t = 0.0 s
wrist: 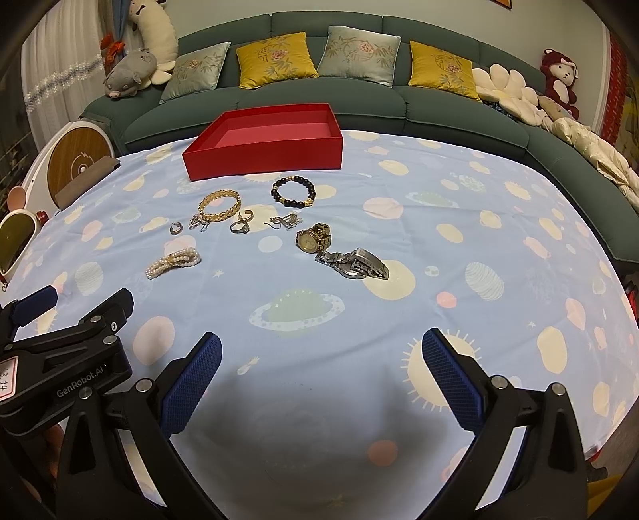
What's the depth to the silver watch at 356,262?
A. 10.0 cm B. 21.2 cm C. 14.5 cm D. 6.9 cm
B. 21.2 cm
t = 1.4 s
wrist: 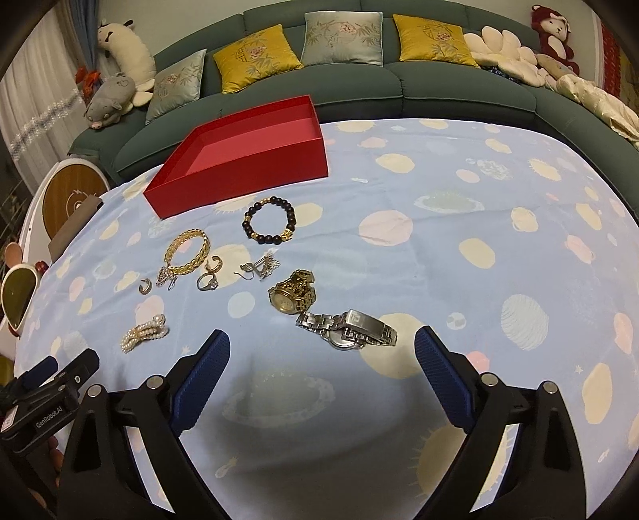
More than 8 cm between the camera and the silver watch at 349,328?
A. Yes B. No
A. Yes
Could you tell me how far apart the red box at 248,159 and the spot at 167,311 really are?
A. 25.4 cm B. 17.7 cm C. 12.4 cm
B. 17.7 cm
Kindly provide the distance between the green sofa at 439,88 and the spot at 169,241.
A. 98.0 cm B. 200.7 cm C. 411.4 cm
A. 98.0 cm
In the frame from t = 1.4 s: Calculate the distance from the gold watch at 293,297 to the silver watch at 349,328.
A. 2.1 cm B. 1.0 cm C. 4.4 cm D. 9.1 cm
C. 4.4 cm
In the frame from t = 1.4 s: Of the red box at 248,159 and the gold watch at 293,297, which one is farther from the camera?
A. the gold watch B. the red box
B. the red box
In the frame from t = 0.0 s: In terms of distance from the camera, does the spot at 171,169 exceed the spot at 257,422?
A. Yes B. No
A. Yes
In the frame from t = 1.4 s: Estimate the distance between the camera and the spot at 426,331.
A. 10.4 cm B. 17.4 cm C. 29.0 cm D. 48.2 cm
A. 10.4 cm
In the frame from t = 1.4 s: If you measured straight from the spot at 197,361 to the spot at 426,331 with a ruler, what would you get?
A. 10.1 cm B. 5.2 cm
A. 10.1 cm
